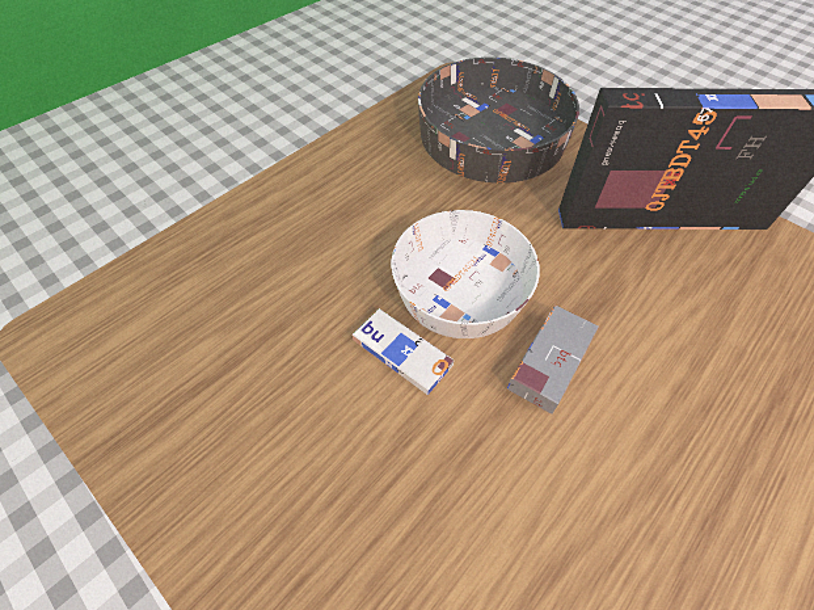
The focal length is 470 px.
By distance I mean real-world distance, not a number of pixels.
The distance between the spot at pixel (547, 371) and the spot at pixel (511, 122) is 248 millimeters.
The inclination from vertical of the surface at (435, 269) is 90 deg.
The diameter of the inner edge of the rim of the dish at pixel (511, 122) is 128 millimeters.
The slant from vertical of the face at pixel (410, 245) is 13 deg.
